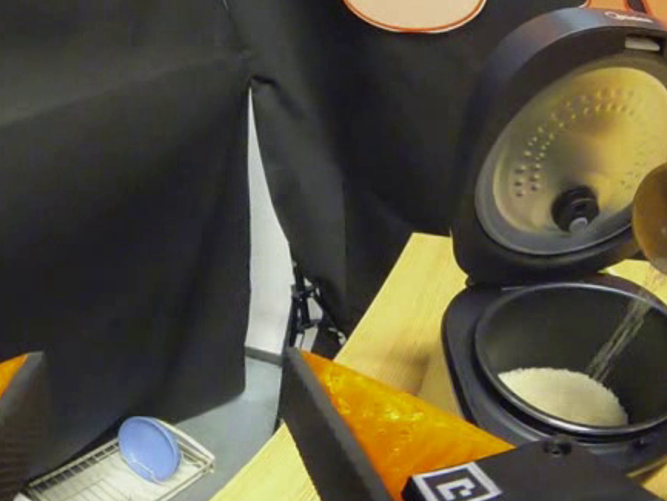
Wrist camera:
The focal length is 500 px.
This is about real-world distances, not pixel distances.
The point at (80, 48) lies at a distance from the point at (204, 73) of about 27.6 cm.
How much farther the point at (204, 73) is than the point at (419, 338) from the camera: 13.8 cm.
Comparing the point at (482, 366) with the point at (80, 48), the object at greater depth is the point at (80, 48).
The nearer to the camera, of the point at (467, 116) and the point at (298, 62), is the point at (467, 116).
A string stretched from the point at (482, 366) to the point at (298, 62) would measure 83.7 cm.
